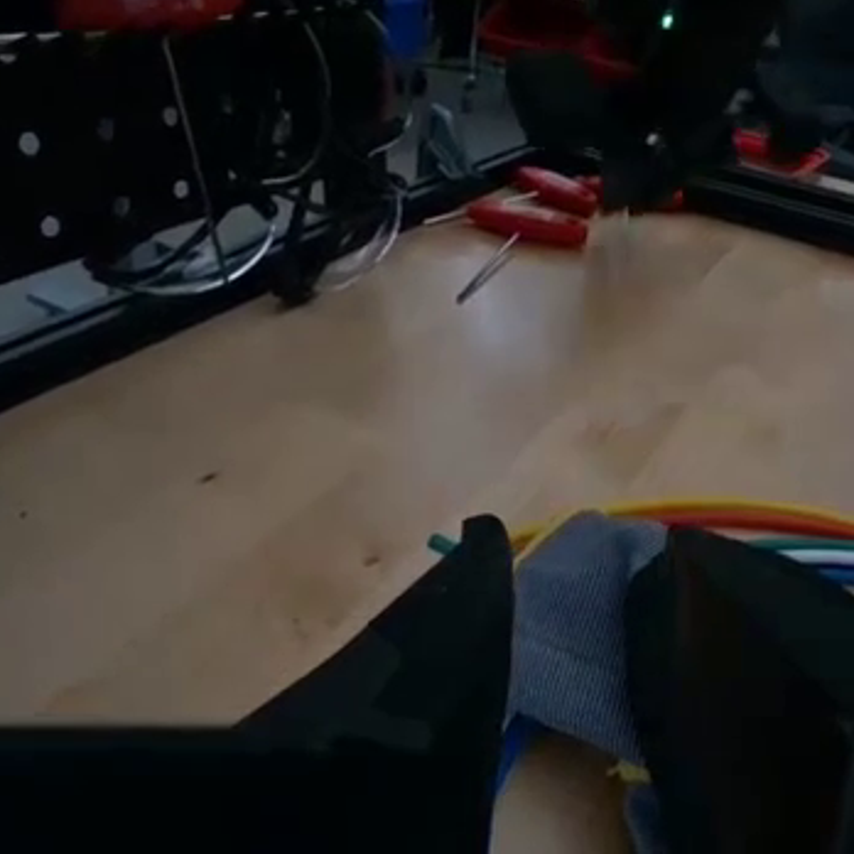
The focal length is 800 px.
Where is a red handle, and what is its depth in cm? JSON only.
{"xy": [546, 226], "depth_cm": 48.9}
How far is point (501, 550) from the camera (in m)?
0.10
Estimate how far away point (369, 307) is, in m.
0.40
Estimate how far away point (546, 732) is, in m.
0.21
